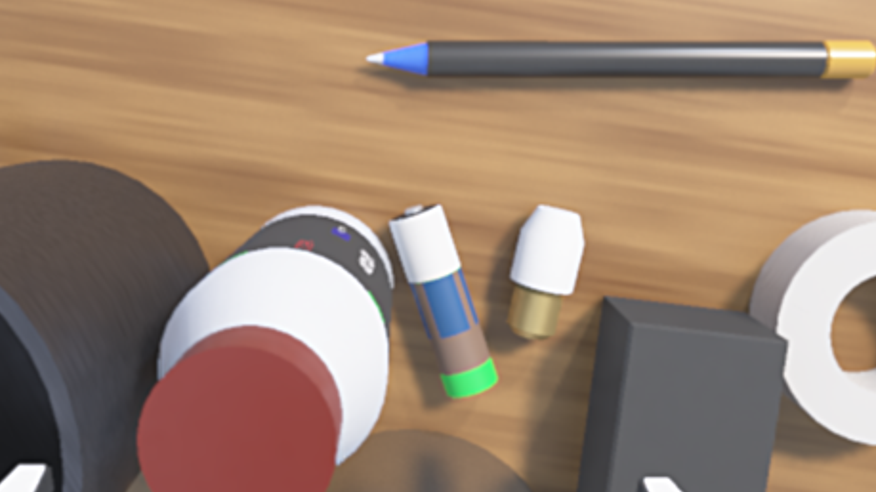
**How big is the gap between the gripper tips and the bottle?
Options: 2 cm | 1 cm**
2 cm

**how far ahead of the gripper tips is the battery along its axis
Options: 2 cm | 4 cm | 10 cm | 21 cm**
10 cm

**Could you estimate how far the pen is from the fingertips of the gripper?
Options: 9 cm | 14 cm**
14 cm

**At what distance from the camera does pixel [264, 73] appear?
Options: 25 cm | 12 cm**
25 cm

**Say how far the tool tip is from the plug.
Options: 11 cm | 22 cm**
11 cm

